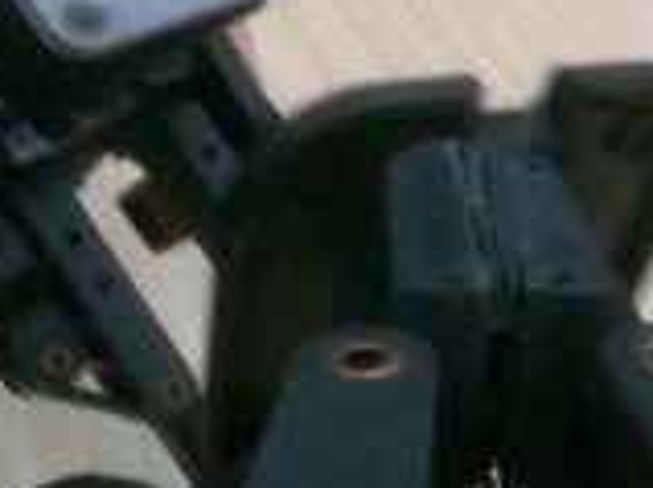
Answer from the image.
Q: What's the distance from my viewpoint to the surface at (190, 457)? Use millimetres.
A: approx. 186 mm
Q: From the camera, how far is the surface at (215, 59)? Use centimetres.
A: approx. 17.9 cm
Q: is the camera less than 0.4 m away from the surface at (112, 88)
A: yes
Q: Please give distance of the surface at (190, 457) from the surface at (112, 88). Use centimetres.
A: approx. 7.5 cm
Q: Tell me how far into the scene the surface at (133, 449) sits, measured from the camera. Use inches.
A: approx. 9.7 in
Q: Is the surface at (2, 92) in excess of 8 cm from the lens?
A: yes
